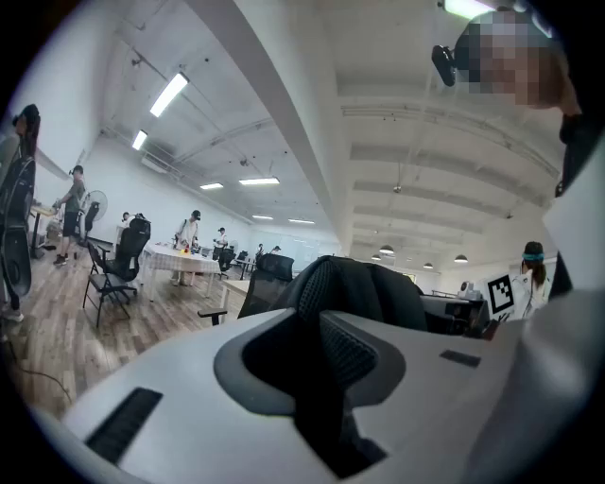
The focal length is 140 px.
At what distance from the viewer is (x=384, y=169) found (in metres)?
3.108

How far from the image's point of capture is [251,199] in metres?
6.596

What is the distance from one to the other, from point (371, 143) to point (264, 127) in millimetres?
2157

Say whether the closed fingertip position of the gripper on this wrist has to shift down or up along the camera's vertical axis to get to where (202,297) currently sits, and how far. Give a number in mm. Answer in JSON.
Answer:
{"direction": "down", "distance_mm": 1088}

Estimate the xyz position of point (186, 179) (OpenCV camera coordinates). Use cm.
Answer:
(-442.0, -229.1, 421.2)

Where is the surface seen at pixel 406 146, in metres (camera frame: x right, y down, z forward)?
(2.024, -1.859, 2.146)

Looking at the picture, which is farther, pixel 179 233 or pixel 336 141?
pixel 179 233

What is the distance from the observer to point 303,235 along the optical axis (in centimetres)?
622.9

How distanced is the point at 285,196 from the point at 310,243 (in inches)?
90.97

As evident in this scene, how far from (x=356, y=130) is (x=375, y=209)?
11.907ft

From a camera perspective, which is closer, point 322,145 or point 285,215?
point 322,145

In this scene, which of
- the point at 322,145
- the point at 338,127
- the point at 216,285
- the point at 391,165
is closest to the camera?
the point at 322,145

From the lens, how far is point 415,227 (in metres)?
5.294

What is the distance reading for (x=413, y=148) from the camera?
2.124 m

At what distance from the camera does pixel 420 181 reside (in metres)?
3.007

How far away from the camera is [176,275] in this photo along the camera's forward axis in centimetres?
243.5

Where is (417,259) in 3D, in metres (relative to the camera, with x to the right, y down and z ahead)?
(5.394, 0.937, 5.734)

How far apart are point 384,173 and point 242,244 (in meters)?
6.498

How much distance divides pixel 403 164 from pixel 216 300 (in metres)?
4.844

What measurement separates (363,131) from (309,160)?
1.829 m

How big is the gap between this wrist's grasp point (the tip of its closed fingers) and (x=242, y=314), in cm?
128.1

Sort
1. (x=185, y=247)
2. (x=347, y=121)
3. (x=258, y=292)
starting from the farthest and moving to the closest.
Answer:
1. (x=185, y=247)
2. (x=347, y=121)
3. (x=258, y=292)

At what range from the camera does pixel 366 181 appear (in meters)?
3.809

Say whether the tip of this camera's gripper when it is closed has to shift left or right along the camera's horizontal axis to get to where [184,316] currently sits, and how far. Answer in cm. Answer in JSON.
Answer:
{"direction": "left", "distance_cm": 169.3}

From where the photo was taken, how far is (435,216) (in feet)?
14.024

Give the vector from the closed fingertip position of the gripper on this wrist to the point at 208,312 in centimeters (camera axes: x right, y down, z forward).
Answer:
(-71.8, 48.5, 76.1)

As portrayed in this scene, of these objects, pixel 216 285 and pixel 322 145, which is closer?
pixel 322 145
